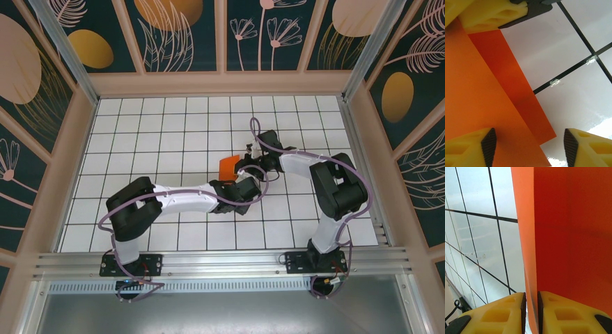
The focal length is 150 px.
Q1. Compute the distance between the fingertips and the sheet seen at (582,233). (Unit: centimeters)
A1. 5.3 centimetres

